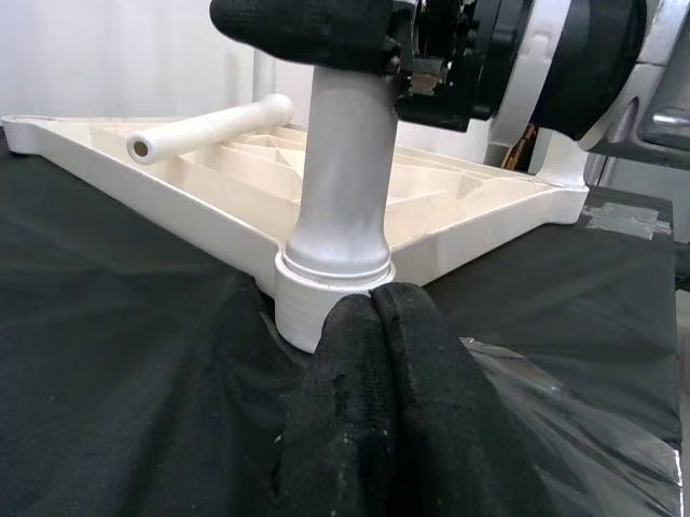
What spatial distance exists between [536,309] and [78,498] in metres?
0.228

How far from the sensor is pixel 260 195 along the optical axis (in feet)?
0.907

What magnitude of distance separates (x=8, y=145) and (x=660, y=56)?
508 millimetres

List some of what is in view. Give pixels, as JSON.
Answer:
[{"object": "gripped leg", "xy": [333, 291]}]

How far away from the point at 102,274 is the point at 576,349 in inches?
9.67

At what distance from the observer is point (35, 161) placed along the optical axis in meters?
0.403

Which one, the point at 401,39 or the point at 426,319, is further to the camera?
the point at 401,39

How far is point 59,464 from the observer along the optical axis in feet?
0.410

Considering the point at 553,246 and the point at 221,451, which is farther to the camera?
the point at 553,246

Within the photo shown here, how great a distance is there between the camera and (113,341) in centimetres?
17.8

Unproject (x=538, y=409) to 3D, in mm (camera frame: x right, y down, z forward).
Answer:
(75, 61, 170)

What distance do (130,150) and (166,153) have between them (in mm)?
24

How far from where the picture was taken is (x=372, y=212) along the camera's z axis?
0.566 ft

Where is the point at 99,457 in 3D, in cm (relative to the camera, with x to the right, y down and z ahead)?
(-7.4, 6.0, 12.9)

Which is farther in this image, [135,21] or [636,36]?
[135,21]

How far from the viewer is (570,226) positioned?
0.425 metres

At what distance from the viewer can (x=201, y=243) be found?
0.861ft

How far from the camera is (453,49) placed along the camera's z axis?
12.4 cm
